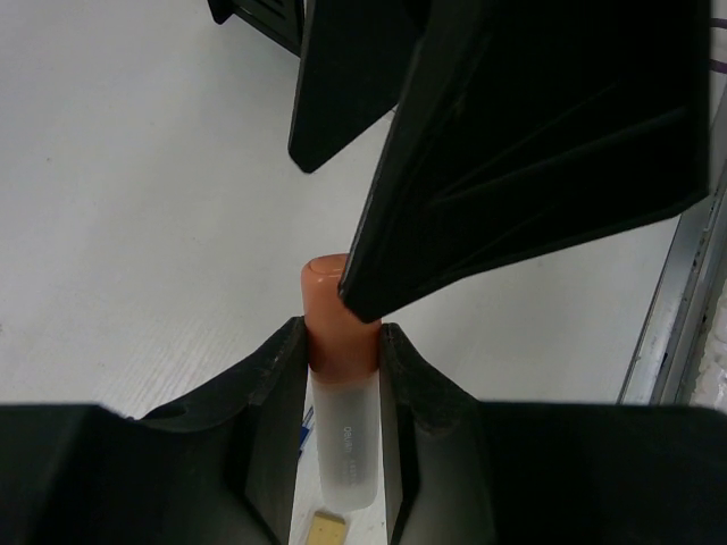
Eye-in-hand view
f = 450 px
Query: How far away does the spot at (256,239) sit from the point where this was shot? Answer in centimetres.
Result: The spot at (256,239) appears at a camera distance of 34.4cm.
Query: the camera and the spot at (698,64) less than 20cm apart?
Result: yes
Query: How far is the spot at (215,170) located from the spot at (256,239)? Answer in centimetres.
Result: The spot at (256,239) lies at a distance from the spot at (215,170) of about 6.8cm.
